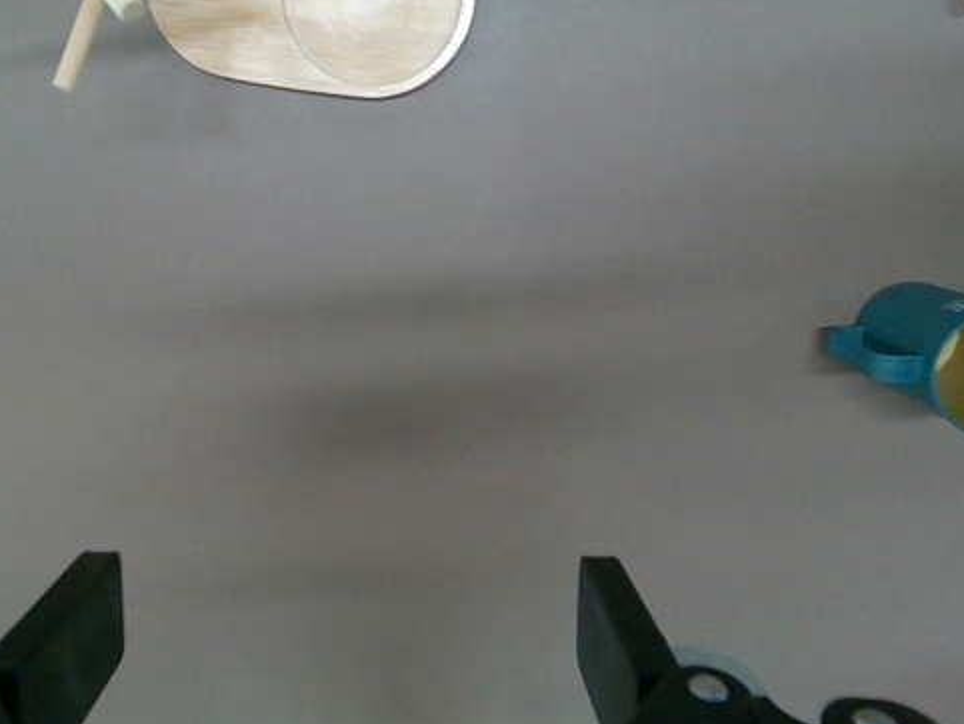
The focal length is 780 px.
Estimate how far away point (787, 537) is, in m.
0.58
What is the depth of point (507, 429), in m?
0.57
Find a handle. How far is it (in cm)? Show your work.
Position in the image: (847, 347)
Opposite edges: (828, 334), (920, 379)
Apparent size = sqrt((920 - 828)^2 + (379 - 334)^2) = 102 px
Real size: about 6.4 cm
Distance from the camera = focal length * real size / apparent size = 780 * 6.4 / 102 = 48.9 cm
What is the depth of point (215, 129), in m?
0.54
